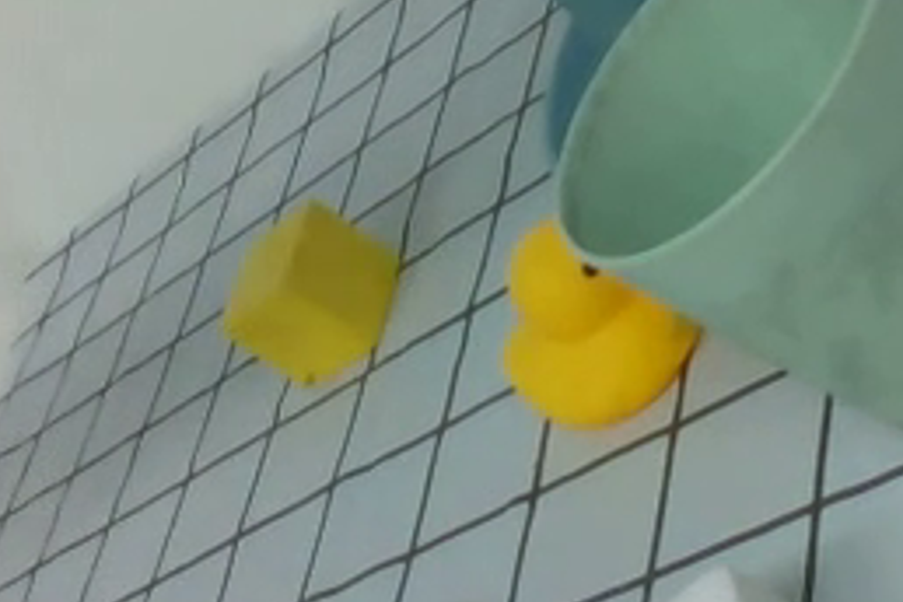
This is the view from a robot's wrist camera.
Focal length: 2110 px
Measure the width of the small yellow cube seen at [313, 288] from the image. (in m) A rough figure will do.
I'd put it at 0.04m.
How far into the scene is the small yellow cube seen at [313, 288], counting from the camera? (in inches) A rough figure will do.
That's 22in.
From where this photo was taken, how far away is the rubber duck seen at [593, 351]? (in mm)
Somewhere near 444mm.
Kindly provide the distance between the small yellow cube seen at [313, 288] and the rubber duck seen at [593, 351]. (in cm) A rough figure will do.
Somewhere around 14cm.
